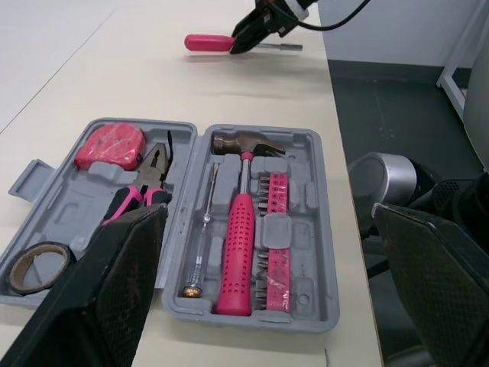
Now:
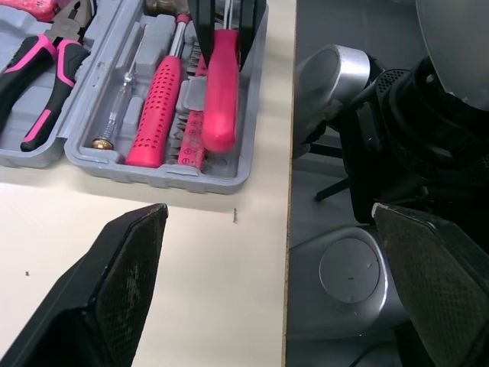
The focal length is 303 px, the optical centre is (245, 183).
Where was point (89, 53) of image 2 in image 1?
[170, 197]
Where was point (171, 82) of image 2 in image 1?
[248, 221]
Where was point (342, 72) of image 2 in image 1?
[390, 179]
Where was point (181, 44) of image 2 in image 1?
[248, 180]
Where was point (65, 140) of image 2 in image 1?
[161, 290]
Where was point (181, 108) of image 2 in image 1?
[260, 247]
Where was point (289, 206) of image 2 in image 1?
[378, 342]
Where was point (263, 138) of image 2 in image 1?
[338, 266]
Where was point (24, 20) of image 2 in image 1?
[115, 172]
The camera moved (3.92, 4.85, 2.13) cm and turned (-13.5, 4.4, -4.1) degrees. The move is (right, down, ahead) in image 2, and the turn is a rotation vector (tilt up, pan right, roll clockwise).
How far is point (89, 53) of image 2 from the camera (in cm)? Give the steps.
In image 1: (170, 197)
Lens distortion: small
Without the rotation = (170, 197) rotated by (13.5, -4.4, 4.1) degrees = (145, 118)
Parallax in y = 118 − 53 = 65 px
Pixels from centre = 118 − 183 = -65 px
Depth = (focal length × move down − pixels from centre × move ahead) / parallax = (303 × 4.85 − (-65) × 2.13) / 65 = (1469.55 − (-138.45)) / 65 = 1608 / 65 = 24.7 cm
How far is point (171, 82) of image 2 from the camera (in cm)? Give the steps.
In image 1: (248, 221)
Lens distortion: small
Without the rotation = (248, 221) rotated by (13.5, -4.4, 4.1) degrees = (224, 149)
Parallax in y = 149 − 82 = 67 px
Pixels from centre = 149 − 183 = -34 px
Depth = (focal length × move down − pixels from centre × move ahead) / parallax = (303 × 4.85 − (-34) × 2.13) / 67 = (1469.55 − (-72.42)) / 67 = 1541.97 / 67 = 23.0 cm
